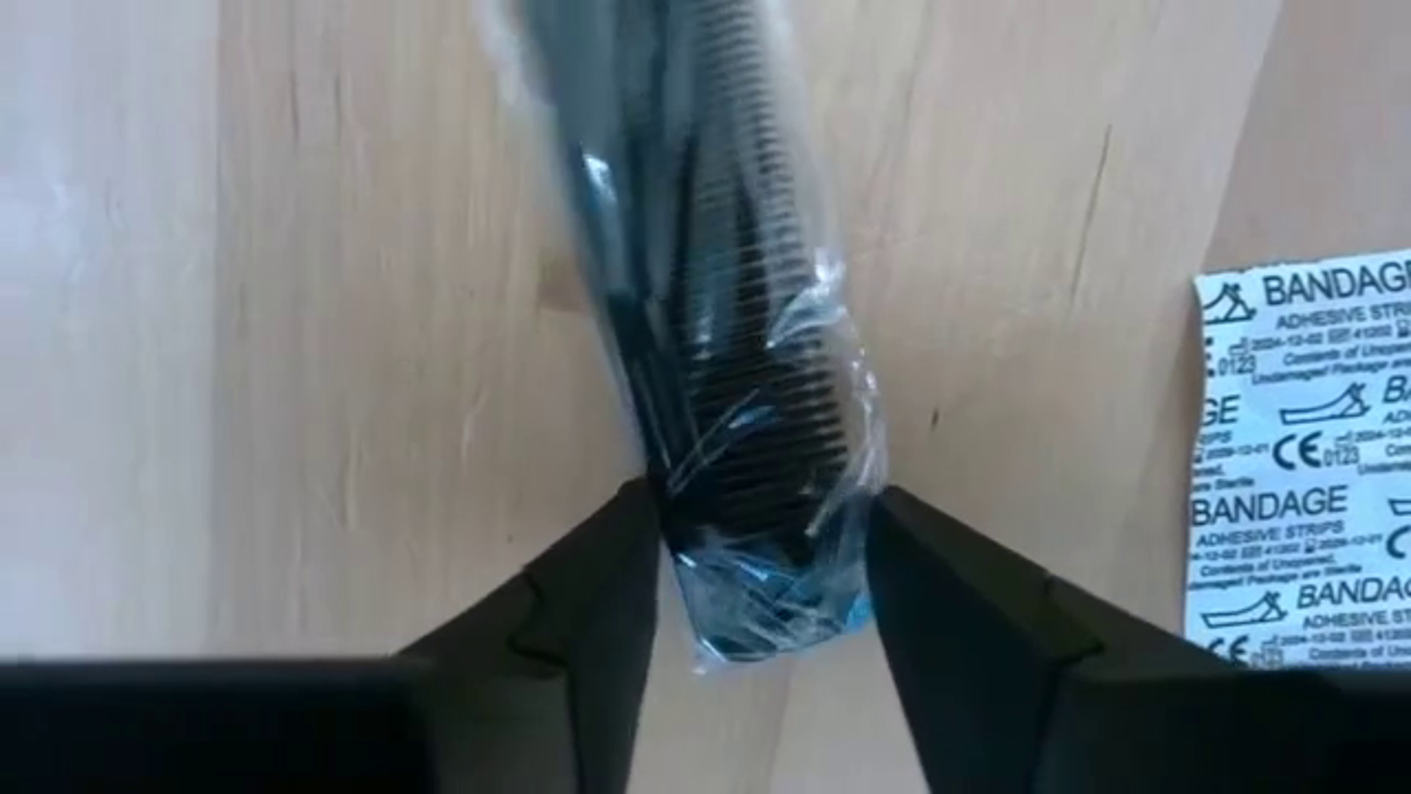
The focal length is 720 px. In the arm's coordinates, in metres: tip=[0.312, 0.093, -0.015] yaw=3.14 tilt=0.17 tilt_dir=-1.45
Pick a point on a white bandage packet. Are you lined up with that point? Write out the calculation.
White bandage packet: at (1301, 444)
Where the gripper would land: (771, 513)
Error right in the image ≈ 0.080 m
Error up in the image ≈ 0.011 m
Image right, in the arm's axes = (cos(yaw), sin(yaw)) = (cos(3.14), sin(3.14)) = (-1.000, 0.002)
Image up, in the arm's axes = (-sin(yaw), cos(yaw)) = (-0.002, -1.000)
Move = error right × image right + error up × image up = 0.080 × (-1.000, 0.002) + 0.011 × (-0.002, -1.000) = (-0.080, -0.011) m
Goal = tip + move = (0.312, 0.093) + (-0.080, -0.011) = (0.232, 0.082) m
Length of the move = √((-0.080)² + (-0.011)²) = 0.081 m
Lined up (within 0.02 m)? 0.081 ≥ 0.02, so no
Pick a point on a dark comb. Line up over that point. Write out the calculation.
Dark comb: at (739, 376)
Where the gripper would land: (771, 513)
Error right in the image ≈ -0.005 m
Error up in the image ≈ 0.023 m
Image right, in the arm's axes = (cos(yaw), sin(yaw)) = (cos(3.14), sin(3.14)) = (-1.000, 0.002)
Image up, in the arm's axes = (-sin(yaw), cos(yaw)) = (-0.002, -1.000)
Move = error right × image right + error up × image up = -0.005 × (-1.000, 0.002) + 0.023 × (-0.002, -1.000) = (0.005, -0.023) m
Goal = tip + move = (0.312, 0.093) + (0.005, -0.023) = (0.317, 0.070) m
Length of the move = √(0.005² + (-0.023)²) = 0.024 m
Already lined up (within 0.02 m)? 0.024 ≥ 0.02, so no
